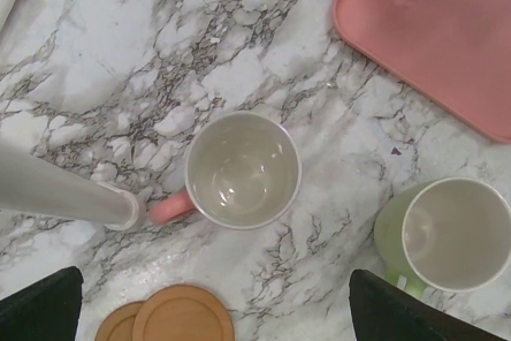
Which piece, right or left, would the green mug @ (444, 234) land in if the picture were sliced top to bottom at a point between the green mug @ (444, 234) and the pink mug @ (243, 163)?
Right.
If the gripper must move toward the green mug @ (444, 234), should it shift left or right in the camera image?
Right.
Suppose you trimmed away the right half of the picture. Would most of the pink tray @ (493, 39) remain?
No.
